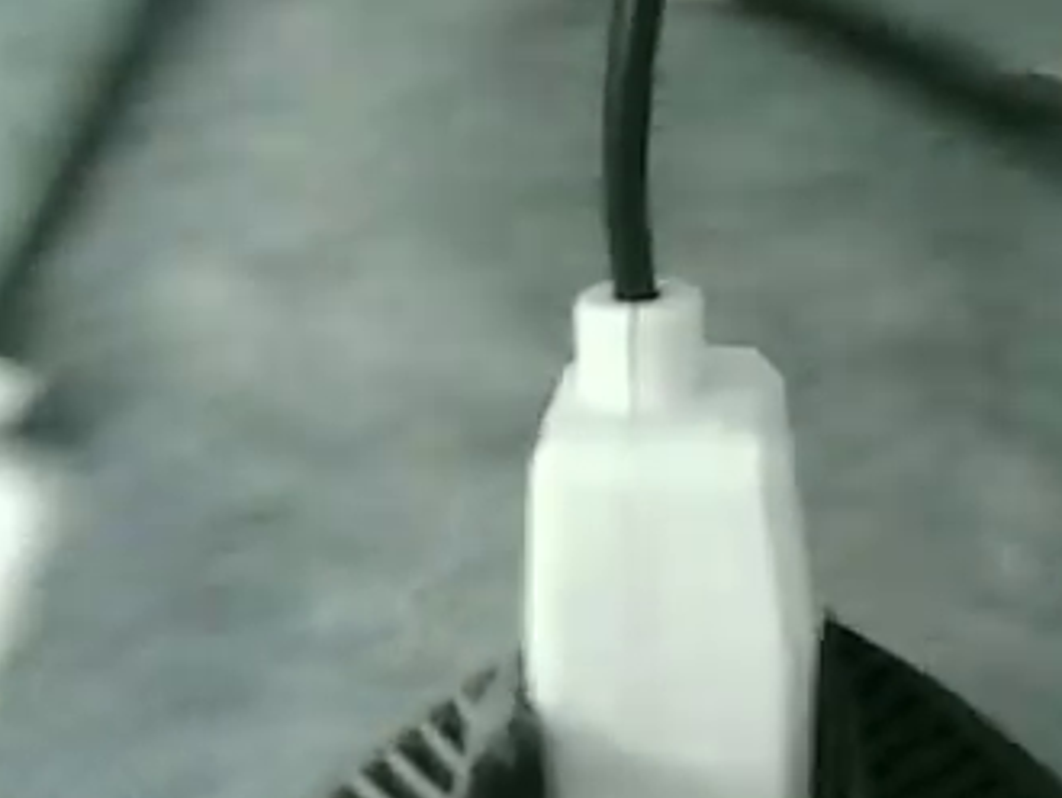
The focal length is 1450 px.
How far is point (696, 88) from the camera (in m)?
0.148
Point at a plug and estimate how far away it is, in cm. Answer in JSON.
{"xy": [670, 619], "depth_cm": 11.5}
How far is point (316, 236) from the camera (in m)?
0.151
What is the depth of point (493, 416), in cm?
15.5
